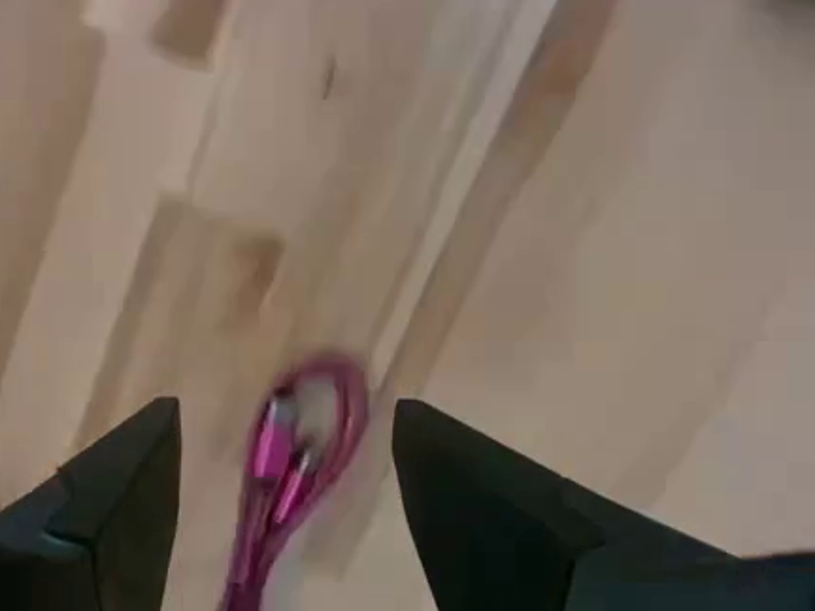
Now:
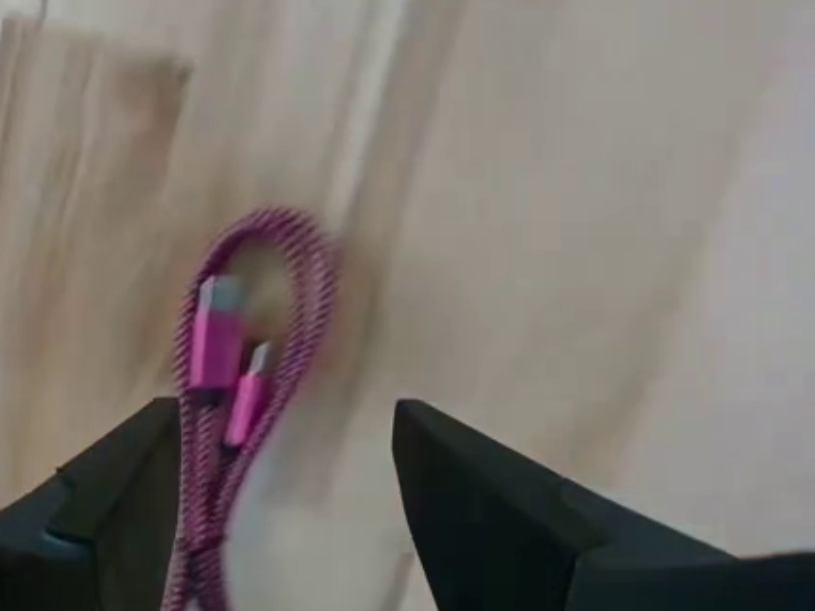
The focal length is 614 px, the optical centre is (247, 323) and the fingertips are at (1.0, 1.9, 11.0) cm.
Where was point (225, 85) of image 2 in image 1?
[309, 261]
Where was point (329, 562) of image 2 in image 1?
out of view
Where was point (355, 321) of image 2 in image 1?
[383, 446]
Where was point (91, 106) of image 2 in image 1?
[211, 267]
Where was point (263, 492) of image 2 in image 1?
[298, 559]
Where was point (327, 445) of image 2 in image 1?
[353, 531]
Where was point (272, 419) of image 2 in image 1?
[309, 505]
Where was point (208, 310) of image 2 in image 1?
[273, 419]
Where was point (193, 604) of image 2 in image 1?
out of view
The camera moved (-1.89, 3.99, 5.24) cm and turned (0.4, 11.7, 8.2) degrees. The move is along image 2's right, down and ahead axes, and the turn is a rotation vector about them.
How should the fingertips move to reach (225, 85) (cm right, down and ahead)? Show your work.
In image 1: (309, 261)
Lens distortion: small
Without the rotation = (309, 261) rotated by (-0.4, -11.7, -8.2) degrees = (174, 266)
Parallax in y = 266 - 85 = 181 px
Pixels from centre = 266 - 323 = -57 px
Depth = (focal length · move down - pixels from centre · move ahead) / parallax = (614 · 3.99 - (-57) · 5.24) / 181 = (2449.86 - (-298.68)) / 181 = 2748.54 / 181 = 15.2 cm
Right of the camera = (x - centre x) · depth / focal length = (225 - 247) · 15.2 / 614 = -0.5 cm
Down from the camera = (y - centre y) · depth / focal length = (85 - 323) · 15.2 / 614 = -5.9 cm
From the fingertips = (right, down, depth) - fingertips = (-0.5, -5.9, 15.2) - (1.0, 1.9, 11.0) = (-1.5, -7.8, 4.2) cm
Between the fingers? no
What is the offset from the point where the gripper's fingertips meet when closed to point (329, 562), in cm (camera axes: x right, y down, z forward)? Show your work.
In image 1: out of view, so can't triangulate
Estimated depth ≈ 17.2 cm
Right of the camera = (x - centre x) · depth / focal length = (329 - 247) · 17.2 / 614 = 2.3 cm
Down from the camera = (y - centre y) · depth / focal length = (562 - 323) · 17.2 / 614 = 6.7 cm
From the fingertips = (right, down, depth) - fingertips = (2.3, 6.7, 17.2) - (1.0, 1.9, 11.0) = (1.3, 4.8, 6.2) cm
Between the fingers? no
